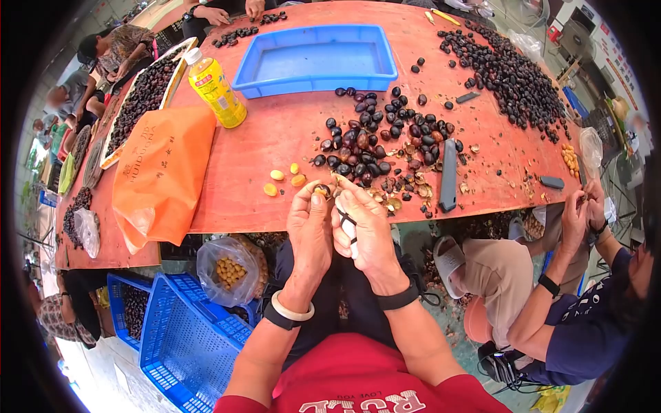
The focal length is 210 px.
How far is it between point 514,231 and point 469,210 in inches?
25.29

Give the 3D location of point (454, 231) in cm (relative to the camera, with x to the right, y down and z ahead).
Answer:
(46.1, 11.0, 73.0)

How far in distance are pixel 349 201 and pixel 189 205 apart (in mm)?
302

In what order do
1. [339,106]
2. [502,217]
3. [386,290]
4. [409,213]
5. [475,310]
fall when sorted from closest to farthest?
1. [386,290]
2. [409,213]
3. [339,106]
4. [475,310]
5. [502,217]

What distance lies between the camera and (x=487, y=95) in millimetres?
437

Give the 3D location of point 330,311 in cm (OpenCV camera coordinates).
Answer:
(-1.2, 20.7, 36.7)

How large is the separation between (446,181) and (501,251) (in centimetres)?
18.3

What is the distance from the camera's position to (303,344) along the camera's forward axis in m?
0.321

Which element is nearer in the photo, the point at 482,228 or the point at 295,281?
the point at 295,281

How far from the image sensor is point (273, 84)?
391 mm

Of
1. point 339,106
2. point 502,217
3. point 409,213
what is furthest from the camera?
point 502,217

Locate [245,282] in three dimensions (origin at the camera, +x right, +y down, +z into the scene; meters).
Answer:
(-0.243, 0.214, 0.503)

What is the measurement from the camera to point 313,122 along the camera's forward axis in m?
0.414

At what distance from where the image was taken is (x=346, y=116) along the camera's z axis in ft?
1.363

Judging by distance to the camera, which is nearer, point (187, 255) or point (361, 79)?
point (361, 79)

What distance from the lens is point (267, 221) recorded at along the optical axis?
365mm

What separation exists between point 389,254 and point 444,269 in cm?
55.4

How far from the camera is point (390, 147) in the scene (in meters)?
0.395

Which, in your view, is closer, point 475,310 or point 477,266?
point 477,266

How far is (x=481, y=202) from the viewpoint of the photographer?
36.4cm

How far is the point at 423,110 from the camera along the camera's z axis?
1.381 feet

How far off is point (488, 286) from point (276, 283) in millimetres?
434

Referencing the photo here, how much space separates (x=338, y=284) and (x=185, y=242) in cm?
63.0
